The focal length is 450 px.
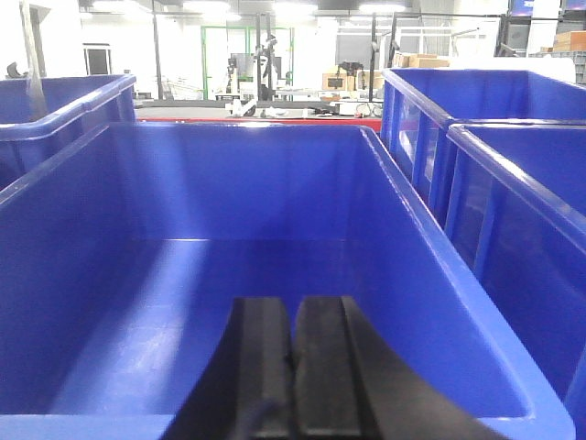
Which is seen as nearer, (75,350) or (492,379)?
(492,379)

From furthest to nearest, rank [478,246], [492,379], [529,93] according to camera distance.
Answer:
[529,93] → [478,246] → [492,379]

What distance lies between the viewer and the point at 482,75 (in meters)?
1.069

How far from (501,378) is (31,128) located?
49.0 cm

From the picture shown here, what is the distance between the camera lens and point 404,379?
8.0 cm

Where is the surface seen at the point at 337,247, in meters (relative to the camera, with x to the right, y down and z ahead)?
(0.064, 0.059, 0.642)

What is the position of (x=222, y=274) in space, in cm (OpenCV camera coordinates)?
(-8.8, 8.7, 57.4)

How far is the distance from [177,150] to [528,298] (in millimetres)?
445

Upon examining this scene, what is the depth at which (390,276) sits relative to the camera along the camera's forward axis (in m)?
0.419

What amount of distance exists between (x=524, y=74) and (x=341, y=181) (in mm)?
706

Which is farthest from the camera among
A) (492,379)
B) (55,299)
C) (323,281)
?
(323,281)

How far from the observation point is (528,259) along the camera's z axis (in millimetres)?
440

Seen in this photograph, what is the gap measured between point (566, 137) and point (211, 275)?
498mm

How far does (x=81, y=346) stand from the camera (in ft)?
1.474

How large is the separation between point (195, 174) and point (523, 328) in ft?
1.405

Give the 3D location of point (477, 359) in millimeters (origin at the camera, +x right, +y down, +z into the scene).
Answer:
(97, 81, 239)

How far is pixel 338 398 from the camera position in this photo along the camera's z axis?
7.8 cm

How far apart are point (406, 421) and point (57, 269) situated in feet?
1.467

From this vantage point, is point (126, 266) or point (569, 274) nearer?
point (569, 274)

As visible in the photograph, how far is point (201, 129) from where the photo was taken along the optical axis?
1.956 ft

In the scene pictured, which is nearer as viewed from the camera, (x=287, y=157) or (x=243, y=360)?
(x=243, y=360)

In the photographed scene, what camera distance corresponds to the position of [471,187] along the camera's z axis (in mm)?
574

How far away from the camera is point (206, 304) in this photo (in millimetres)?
517
